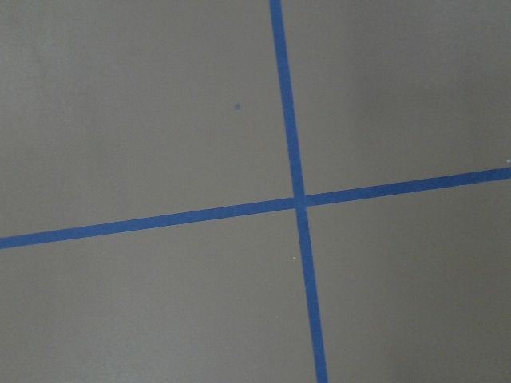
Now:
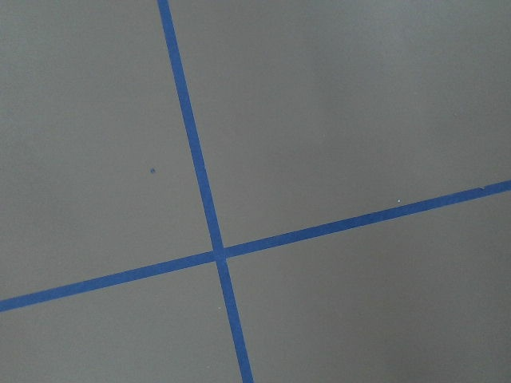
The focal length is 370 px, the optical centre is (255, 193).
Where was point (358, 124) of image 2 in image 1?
[471, 70]
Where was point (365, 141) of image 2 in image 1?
[477, 90]
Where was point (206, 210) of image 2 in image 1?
[290, 153]
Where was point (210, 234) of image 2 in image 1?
[292, 180]
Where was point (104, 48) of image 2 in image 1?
out of view
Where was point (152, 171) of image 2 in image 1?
[237, 106]
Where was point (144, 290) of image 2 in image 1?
[219, 231]
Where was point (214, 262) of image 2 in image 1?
[293, 210]
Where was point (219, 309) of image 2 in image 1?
[294, 258]
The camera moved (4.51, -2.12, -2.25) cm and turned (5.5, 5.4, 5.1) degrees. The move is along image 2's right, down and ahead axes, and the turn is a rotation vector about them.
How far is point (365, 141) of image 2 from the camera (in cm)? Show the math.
Match in image 1: (477, 90)
Lens distortion: small
Without the rotation = (477, 90) rotated by (-5.5, -5.4, -5.1) degrees = (420, 115)
Disparity in x = 420 − 365 = 55 px
Pixels from centre = 420 − 255 = 165 px
Depth = (focal length × move right − pixels from centre × move ahead) / disparity = (370 × 4.51 − 165 × (-2.25)) / 55 = (1668.7 − (-371.25)) / 55 = 2039.95 / 55 = 37.1 cm
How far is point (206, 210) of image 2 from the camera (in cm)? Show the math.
Match in image 1: (290, 153)
Lens distortion: small
Without the rotation = (290, 153) rotated by (-5.5, -5.4, -5.1) degrees = (253, 187)
Disparity in x = 253 − 206 = 47 px
Pixels from centre = 253 − 255 = -2 px
Depth = (focal length × move right − pixels from centre × move ahead) / disparity = (370 × 4.51 − (-2) × (-2.25)) / 47 = (1668.7 − 4.5) / 47 = 1664.2 / 47 = 35.4 cm
